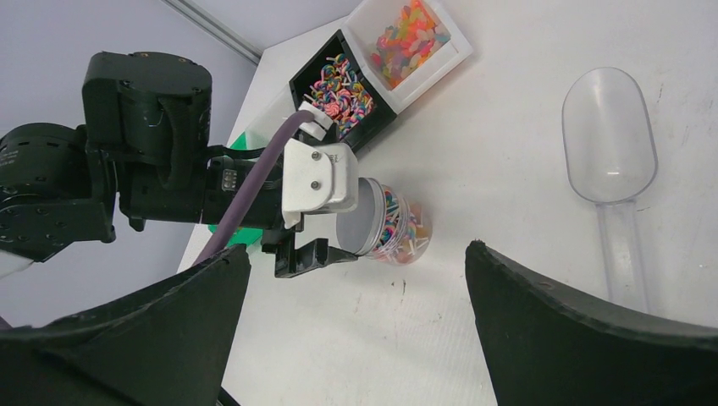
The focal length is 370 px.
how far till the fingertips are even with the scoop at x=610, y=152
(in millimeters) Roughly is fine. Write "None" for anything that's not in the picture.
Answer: 142
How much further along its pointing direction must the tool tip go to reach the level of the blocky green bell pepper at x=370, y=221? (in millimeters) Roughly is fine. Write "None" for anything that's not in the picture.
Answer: None
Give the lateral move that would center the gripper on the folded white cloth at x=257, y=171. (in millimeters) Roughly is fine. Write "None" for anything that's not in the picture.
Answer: None
